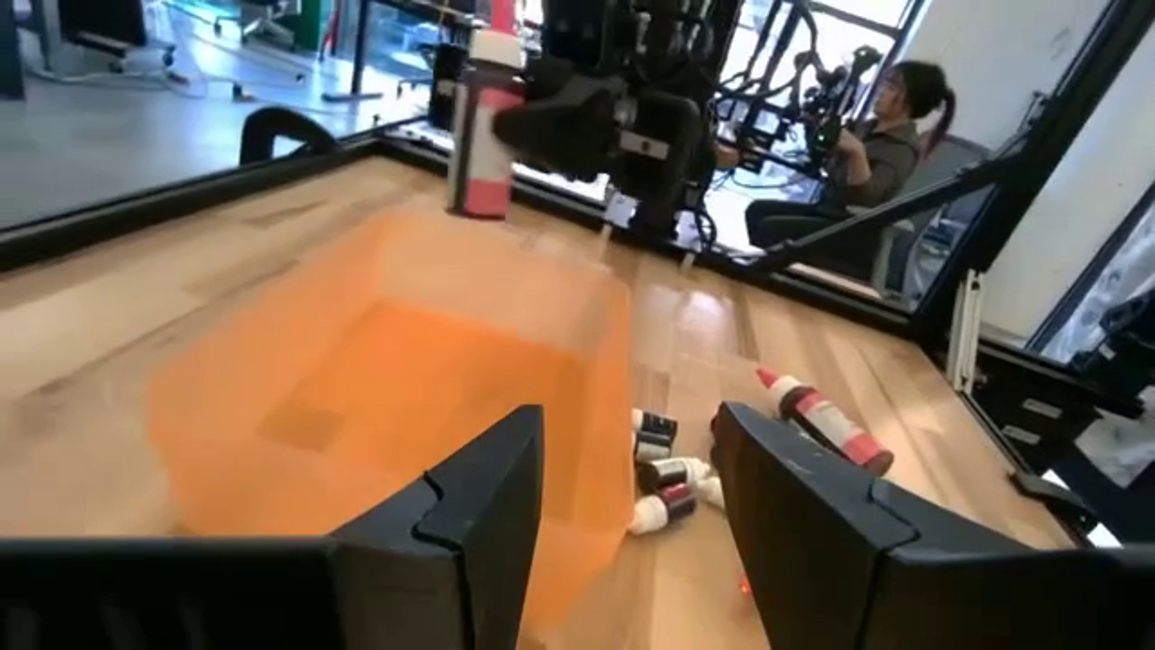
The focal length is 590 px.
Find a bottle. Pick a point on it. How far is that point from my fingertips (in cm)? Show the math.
Where the fingertips would meet: at (635, 433), depth ≈ 11.0 cm
Bottle: at (807, 408), depth ≈ 42.9 cm
Ahead = object depth − fingertip depth = 42.9 − 11.0 = 31.9 cm
Right of the fingertips ≈ 15.6 cm
Down from the fingertips ≈ 3.8 cm
Distance = √(ahead² + right² + down²) = √(31.9² + 15.6² + 3.8²) = 35.7 cm
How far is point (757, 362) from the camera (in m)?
0.542
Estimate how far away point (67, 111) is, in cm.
264.2
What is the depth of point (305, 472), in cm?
21.2
